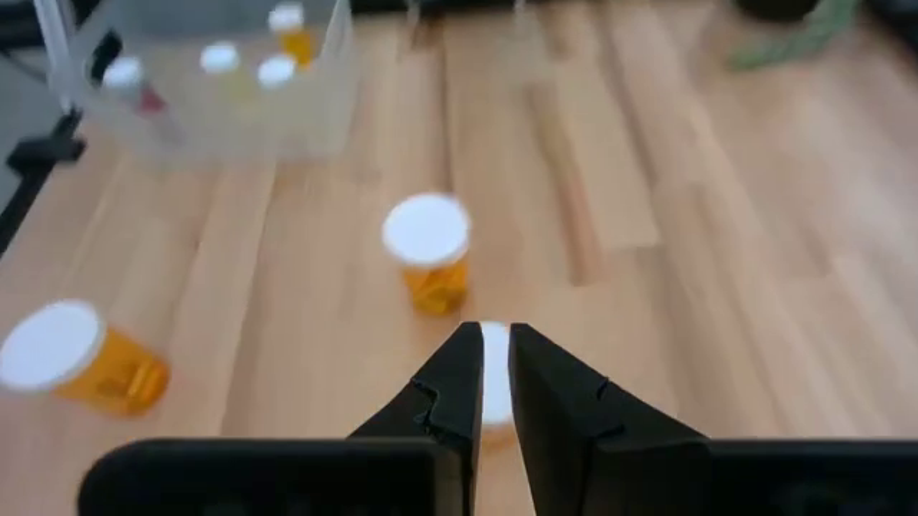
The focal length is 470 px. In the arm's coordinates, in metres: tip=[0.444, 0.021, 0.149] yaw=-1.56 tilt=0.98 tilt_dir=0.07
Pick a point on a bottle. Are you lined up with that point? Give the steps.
Bottle: pixel (289, 36)
Where the gripper would land if lowered vertically: (501, 474)
Offset right in the picture ≈ -0.155 m
Offset up in the picture ≈ 0.312 m
Picture right, in the arm's axes = (cos(yaw), sin(yaw)) = (cos(-1.56), sin(-1.56)) = (0.011, -1.000)
Picture up, in the arm's axes = (-sin(yaw), cos(yaw)) = (1.000, 0.011)
Move = offset right × picture right + offset up × picture up = -0.155 × (0.011, -1.000) + 0.312 × (1.000, 0.011) = (0.310, 0.158) m
Goal = tip + move = (0.444, 0.021) + (0.310, 0.158) = (0.754, 0.179) m
Distance to move = √(0.310² + 0.158²) = 0.348 m
Lined up (within 0.02 m)? 0.348 ≥ 0.02, so no
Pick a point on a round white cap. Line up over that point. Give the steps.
Round white cap: pixel (218, 55)
Where the gripper would land if lowered vertically: (501, 474)
Offset right in the picture ≈ -0.200 m
Offset up in the picture ≈ 0.280 m
Picture right, in the arm's axes = (cos(yaw), sin(yaw)) = (cos(-1.56), sin(-1.56)) = (0.011, -1.000)
Picture up, in the arm's axes = (-sin(yaw), cos(yaw)) = (1.000, 0.011)
Move = offset right × picture right + offset up × picture up = -0.200 × (0.011, -1.000) + 0.280 × (1.000, 0.011) = (0.278, 0.203) m
Goal = tip + move = (0.444, 0.021) + (0.278, 0.203) = (0.722, 0.224) m
Distance to move = √(0.278² + 0.203²) = 0.344 m
Lined up already (within 0.02 m)? 0.344 ≥ 0.02, so no
